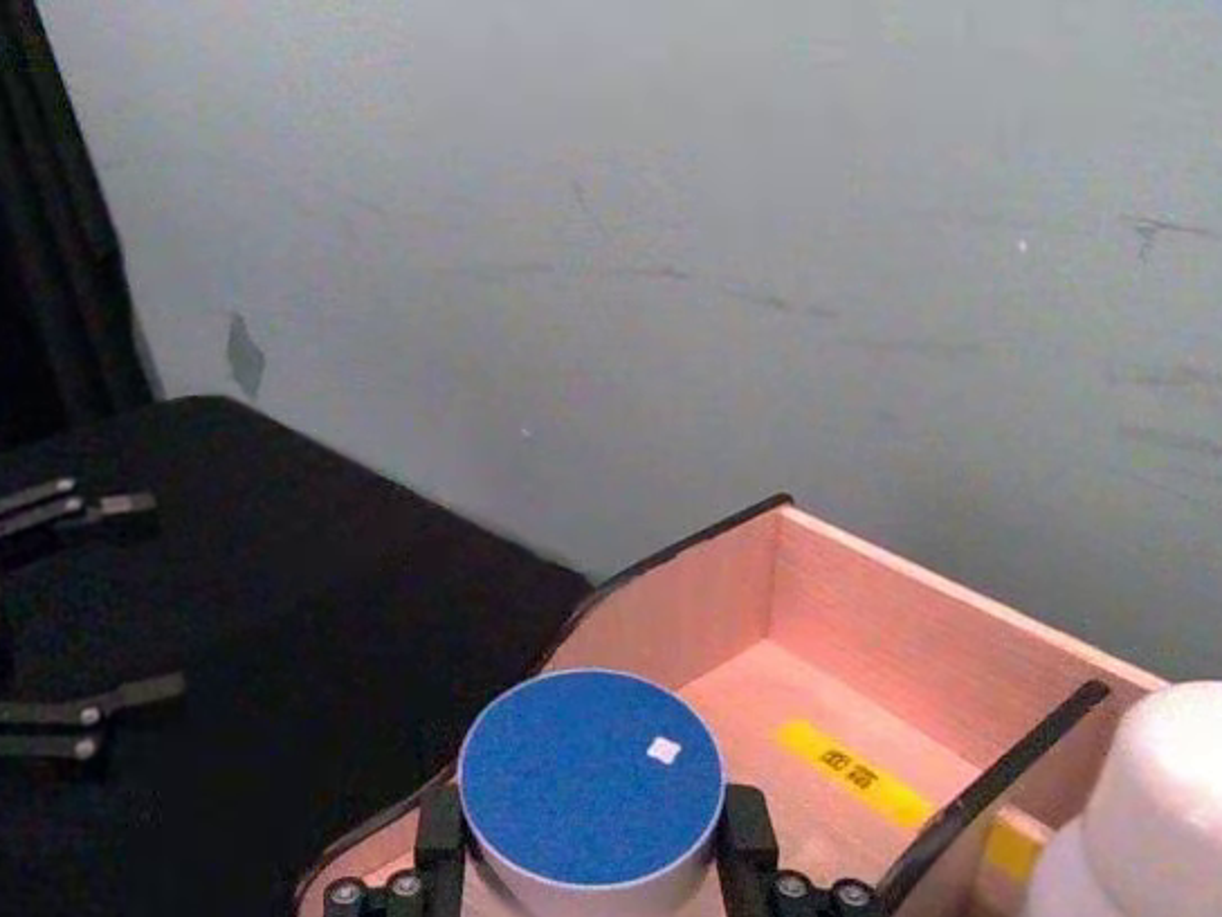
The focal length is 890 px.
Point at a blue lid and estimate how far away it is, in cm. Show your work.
Location: (589, 774)
Endpoints: (459, 777), (722, 777)
Size in the image = 722 − 459 = 263 px
Actual size ≈ 4.6 cm
Depth = focal length × actual size / size in the image = 890 × 4.6 / 263 = 15.6 cm
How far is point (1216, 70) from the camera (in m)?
0.22
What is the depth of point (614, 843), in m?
0.15
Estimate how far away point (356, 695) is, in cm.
43.0
